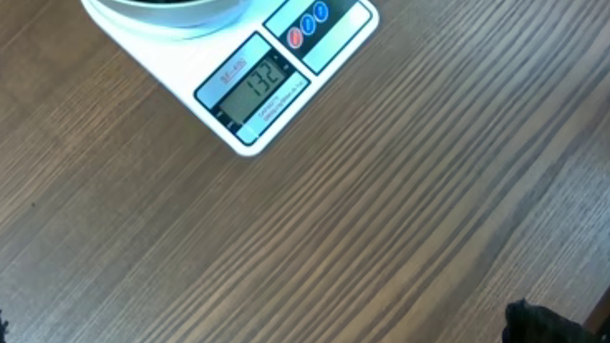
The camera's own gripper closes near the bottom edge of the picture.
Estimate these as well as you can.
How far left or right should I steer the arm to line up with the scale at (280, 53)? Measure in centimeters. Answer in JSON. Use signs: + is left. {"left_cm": -1.1}
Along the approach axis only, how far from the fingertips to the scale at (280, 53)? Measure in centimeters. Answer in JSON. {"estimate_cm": 30.4}
